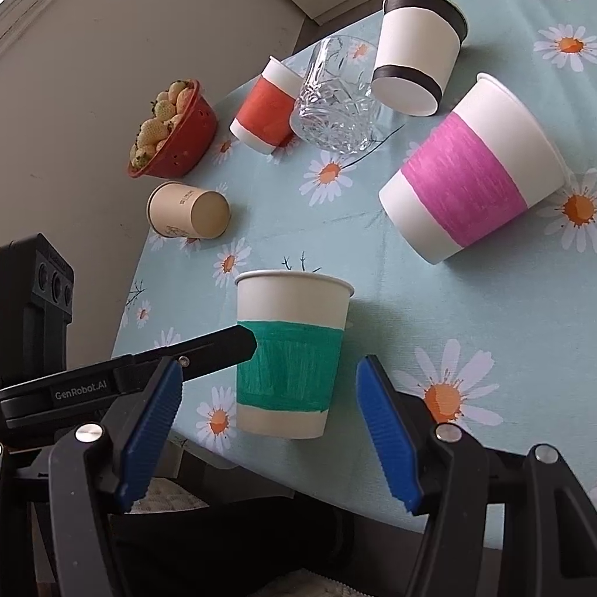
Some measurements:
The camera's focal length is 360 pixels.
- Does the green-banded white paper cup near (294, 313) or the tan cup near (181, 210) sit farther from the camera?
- The tan cup
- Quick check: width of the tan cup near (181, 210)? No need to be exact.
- Approximately 6 centimetres
